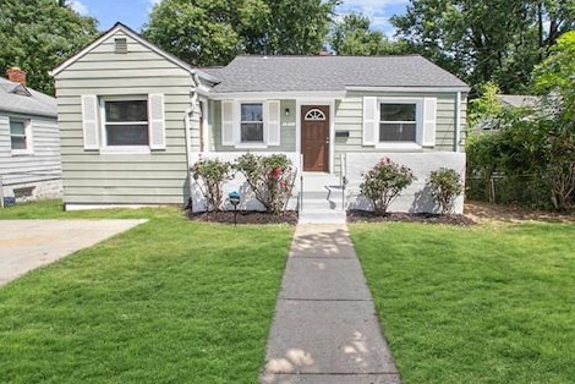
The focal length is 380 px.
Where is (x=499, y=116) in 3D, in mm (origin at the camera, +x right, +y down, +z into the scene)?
(5215, -1854, 8981)

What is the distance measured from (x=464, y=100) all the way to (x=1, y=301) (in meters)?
10.4

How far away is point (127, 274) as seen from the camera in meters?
4.62

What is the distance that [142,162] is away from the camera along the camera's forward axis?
8836 mm

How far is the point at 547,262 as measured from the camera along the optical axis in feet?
15.8

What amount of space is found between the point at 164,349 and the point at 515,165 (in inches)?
341

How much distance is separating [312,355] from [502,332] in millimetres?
1576

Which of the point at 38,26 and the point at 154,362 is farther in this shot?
the point at 38,26

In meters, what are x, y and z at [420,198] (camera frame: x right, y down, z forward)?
(2.81, 0.13, 7.86)

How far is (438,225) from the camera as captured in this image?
703cm

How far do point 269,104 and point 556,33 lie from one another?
20.7m

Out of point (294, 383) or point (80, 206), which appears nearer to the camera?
point (294, 383)

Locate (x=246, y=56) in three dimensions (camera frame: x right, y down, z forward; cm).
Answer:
(-138, -463, 1284)

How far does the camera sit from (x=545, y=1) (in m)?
18.5

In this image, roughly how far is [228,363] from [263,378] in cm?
28

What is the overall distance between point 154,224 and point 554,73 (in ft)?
28.0

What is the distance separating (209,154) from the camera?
8.18m

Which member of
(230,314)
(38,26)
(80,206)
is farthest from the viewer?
(38,26)

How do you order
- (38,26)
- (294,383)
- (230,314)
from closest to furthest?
1. (294,383)
2. (230,314)
3. (38,26)

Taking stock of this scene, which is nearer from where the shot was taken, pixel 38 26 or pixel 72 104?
pixel 72 104

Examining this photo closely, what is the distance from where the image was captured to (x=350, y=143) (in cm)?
1036

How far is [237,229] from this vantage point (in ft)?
22.9

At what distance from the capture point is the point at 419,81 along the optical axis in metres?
10.1
